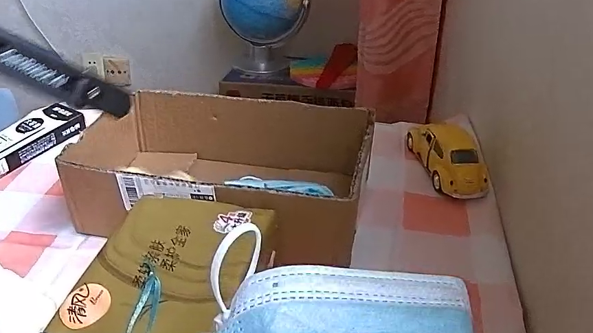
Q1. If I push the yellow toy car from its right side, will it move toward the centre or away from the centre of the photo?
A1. toward the centre

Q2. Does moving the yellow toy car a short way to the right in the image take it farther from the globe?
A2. yes

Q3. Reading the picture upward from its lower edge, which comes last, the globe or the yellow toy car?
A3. the globe

